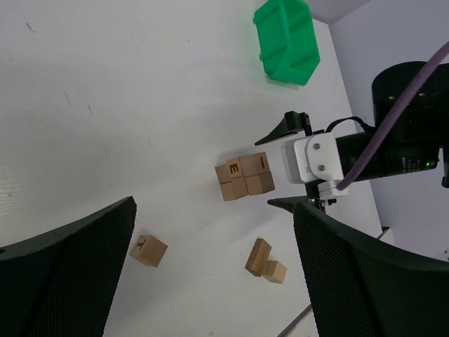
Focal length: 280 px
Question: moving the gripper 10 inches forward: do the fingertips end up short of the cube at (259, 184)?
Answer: Nope

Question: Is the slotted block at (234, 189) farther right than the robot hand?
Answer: Yep

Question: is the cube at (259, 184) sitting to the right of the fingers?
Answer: Yep

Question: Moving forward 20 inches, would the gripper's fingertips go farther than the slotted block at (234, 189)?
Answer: Yep

